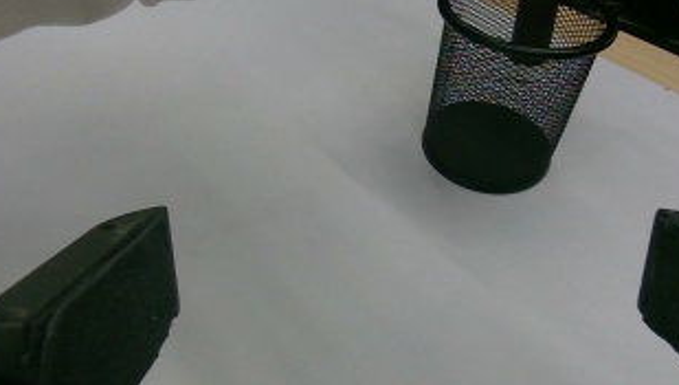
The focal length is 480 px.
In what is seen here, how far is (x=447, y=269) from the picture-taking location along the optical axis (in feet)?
0.806

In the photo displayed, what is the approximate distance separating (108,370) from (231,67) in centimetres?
32.7

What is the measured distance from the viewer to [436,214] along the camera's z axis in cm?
27.1

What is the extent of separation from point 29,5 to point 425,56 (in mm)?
279

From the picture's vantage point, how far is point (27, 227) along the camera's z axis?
10.40 inches

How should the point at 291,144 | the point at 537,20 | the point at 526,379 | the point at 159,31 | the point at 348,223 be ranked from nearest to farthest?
the point at 526,379, the point at 537,20, the point at 348,223, the point at 291,144, the point at 159,31

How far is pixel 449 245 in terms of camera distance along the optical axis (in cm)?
25.6

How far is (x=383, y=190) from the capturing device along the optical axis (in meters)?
0.283

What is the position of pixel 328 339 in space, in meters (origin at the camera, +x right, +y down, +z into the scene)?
(-0.005, 0.068, 0.220)

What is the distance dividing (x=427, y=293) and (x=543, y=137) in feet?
0.347

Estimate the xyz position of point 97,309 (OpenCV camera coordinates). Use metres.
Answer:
(-0.032, 0.015, 0.064)

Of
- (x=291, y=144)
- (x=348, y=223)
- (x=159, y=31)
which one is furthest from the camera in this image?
(x=159, y=31)

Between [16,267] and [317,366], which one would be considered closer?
[317,366]

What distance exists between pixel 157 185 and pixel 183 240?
0.152 feet

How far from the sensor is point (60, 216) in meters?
0.269

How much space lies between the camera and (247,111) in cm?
33.1

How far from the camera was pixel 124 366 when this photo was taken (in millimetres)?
71

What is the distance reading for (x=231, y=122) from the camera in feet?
1.063

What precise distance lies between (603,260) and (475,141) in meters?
0.093

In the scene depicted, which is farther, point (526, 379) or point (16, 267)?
point (16, 267)

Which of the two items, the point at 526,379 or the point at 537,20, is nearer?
the point at 526,379

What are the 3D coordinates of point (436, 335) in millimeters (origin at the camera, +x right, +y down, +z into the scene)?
(45, 67, 221)

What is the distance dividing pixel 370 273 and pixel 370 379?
5.4 cm
